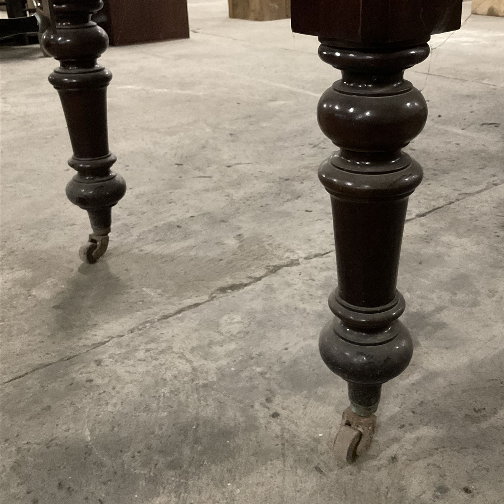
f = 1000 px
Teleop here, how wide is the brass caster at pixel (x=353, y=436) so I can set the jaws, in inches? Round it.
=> Close to 2 in.
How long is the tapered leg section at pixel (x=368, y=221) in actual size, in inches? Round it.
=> Around 18 in long.
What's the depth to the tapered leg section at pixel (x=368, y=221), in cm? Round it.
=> It's about 113 cm away.
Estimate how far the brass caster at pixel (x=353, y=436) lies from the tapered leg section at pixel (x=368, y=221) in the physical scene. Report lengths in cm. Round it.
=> Just about 30 cm.
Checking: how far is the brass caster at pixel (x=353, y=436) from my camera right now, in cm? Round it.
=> Roughly 126 cm.
